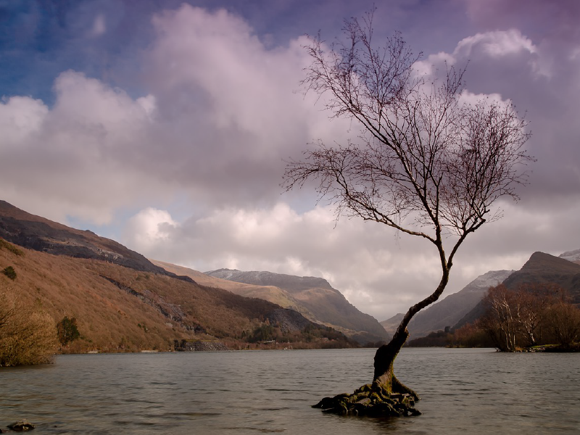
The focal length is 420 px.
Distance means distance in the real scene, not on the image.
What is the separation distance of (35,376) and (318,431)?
41.3 m

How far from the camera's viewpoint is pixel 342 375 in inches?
2098

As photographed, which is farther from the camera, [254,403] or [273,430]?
[254,403]

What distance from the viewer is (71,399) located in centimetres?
2671

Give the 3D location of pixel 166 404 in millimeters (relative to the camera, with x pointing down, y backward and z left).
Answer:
(10826, -24744, 7122)

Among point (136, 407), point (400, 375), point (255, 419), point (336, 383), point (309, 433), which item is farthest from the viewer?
point (400, 375)

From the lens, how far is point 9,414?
2029 cm

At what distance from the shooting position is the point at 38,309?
231ft

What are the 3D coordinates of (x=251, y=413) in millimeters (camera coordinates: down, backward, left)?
(9512, -20666, 1866)

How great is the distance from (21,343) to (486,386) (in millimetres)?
57479

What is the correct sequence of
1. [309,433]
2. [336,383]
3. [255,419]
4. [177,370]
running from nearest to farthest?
[309,433], [255,419], [336,383], [177,370]

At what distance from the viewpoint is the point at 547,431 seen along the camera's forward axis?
14897 millimetres

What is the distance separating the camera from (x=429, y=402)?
23662 mm

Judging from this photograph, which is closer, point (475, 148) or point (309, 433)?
point (309, 433)

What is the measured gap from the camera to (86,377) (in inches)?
1950

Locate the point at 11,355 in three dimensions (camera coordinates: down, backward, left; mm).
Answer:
(18535, -58033, 37268)

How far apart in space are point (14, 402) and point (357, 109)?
24744 mm

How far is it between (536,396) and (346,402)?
1449cm

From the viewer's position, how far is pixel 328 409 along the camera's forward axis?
20412 mm

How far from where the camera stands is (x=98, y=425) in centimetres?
1737

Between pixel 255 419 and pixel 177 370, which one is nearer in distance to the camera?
pixel 255 419

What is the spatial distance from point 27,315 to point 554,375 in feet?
211

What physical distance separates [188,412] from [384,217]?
13.8m
